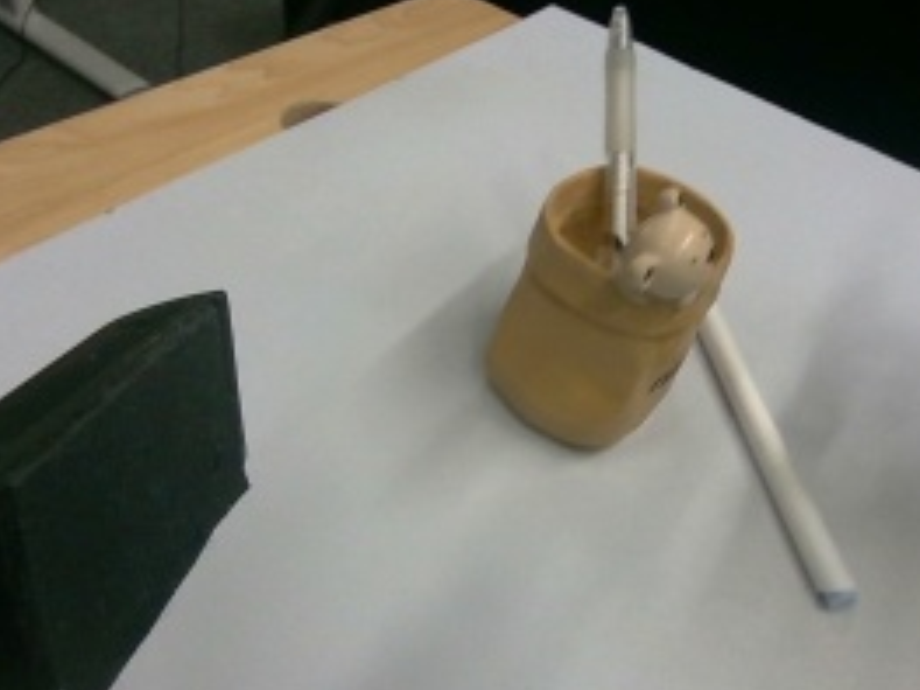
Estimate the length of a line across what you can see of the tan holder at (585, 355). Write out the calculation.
Real span ≈ 6.2 cm
Opposite edges: (523, 272), (689, 338)
Span in the image = √((689 − 523)² + (338 − 272)²) = 179 px
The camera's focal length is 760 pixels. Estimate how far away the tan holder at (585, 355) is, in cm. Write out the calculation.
Depth = focal length × real span ÷ span in the image = 760 × 6.2 ÷ 179 = 26.3 cm
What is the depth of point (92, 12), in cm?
162.8
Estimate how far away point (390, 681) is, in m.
0.211
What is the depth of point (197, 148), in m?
0.401
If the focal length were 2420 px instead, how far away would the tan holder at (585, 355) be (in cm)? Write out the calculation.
Depth = focal length × real span ÷ span in the image = 2420 × 6.2 ÷ 179 = 83.8 cm
